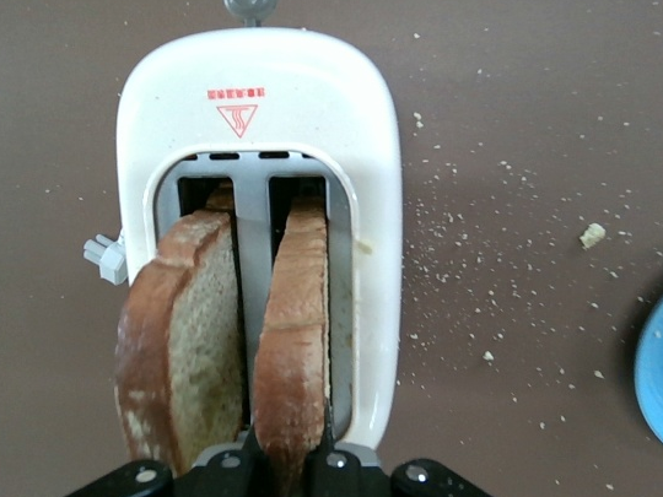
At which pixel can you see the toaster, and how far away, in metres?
(259, 80), 0.191 metres

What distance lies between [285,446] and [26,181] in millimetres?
368

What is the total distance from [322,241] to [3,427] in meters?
0.449

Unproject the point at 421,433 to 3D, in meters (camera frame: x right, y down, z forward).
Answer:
(0.078, 0.161, 0.414)

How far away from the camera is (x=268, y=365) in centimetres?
12.2

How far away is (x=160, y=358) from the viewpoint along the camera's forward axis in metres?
0.153

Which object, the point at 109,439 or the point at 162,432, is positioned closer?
the point at 162,432

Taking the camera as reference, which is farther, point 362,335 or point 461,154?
point 461,154

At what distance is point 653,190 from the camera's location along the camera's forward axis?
344 mm

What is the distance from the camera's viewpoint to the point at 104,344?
0.416 metres

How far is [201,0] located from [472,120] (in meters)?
0.212

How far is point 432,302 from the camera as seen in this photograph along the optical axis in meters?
0.381

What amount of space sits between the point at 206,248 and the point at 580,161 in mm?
284

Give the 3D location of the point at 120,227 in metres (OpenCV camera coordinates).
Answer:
(-0.173, -0.017, 0.386)

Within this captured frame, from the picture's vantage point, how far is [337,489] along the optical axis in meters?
0.103

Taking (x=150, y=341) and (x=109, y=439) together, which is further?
(x=109, y=439)

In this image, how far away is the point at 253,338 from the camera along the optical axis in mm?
230

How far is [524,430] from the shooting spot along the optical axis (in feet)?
1.325
